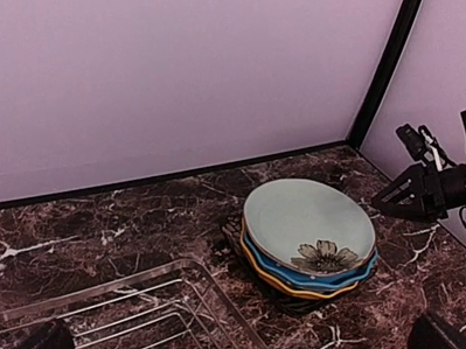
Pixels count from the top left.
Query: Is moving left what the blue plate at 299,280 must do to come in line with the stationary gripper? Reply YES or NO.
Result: YES
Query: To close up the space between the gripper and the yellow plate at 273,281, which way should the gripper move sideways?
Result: Right
